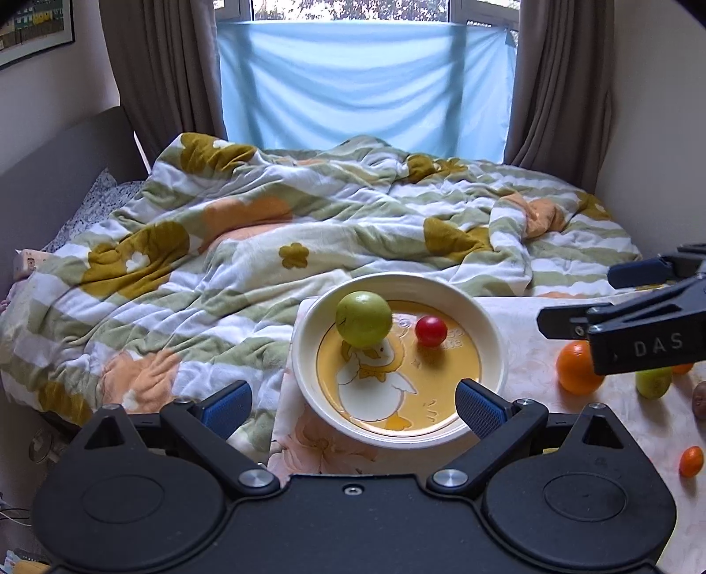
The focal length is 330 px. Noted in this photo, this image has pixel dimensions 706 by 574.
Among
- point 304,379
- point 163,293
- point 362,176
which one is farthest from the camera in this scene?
point 362,176

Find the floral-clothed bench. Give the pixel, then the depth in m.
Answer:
[529, 353], 0.314 m

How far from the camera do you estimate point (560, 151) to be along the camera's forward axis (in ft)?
3.673

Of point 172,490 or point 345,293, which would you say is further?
point 345,293

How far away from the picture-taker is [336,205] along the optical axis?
2.740 feet

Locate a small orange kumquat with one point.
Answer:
(691,462)

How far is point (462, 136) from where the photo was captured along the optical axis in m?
1.296

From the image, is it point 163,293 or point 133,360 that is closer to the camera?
point 133,360

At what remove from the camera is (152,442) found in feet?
0.271

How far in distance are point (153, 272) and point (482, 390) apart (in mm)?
813

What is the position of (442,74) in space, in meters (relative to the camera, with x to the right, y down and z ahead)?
(0.382, -0.997, 1.100)

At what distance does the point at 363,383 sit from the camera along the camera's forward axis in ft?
0.959

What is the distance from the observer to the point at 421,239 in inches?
27.98

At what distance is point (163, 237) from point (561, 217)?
112.7cm

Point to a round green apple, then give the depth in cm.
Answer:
[363,318], 29.5 cm

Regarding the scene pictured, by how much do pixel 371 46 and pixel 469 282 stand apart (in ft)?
3.704

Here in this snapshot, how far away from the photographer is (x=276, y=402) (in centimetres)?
47.2

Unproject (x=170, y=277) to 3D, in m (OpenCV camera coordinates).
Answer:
(-0.445, -0.077, 0.711)

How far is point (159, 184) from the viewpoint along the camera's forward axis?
31.56 inches

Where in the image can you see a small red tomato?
[431, 330]

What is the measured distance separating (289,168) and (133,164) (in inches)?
34.78
